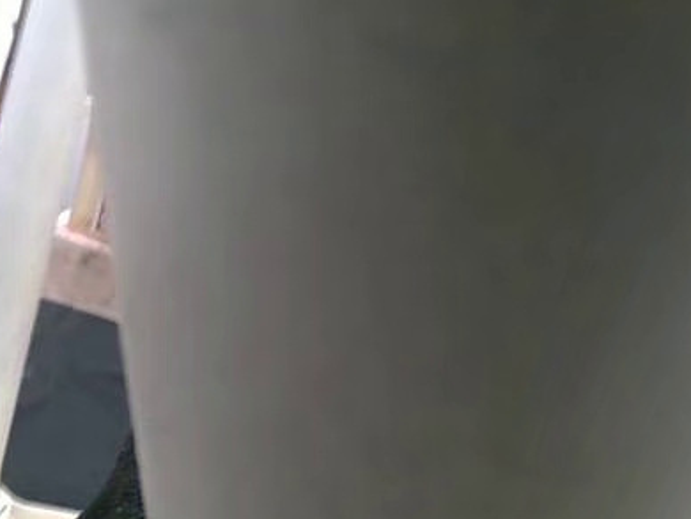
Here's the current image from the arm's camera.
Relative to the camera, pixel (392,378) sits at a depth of 0.05 metres.
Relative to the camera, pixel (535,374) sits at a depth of 0.05 metres.
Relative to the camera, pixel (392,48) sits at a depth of 0.04 metres.
